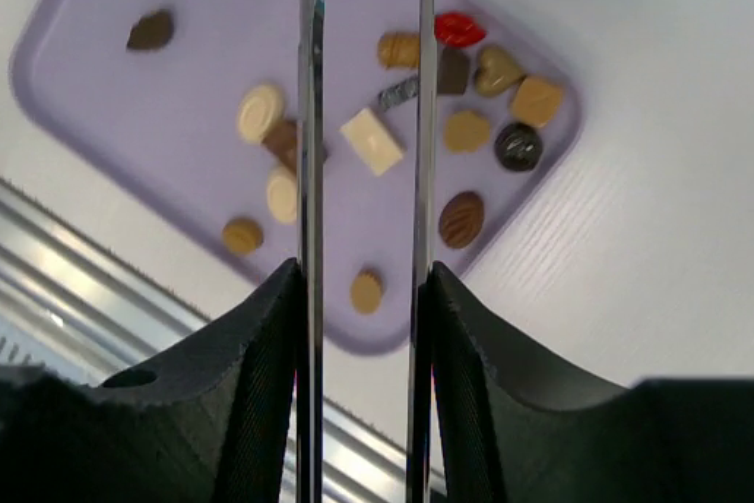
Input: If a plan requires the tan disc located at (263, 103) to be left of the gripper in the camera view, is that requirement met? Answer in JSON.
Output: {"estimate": "yes"}
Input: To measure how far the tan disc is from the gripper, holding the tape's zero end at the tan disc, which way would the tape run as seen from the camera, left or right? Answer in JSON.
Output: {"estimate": "right"}
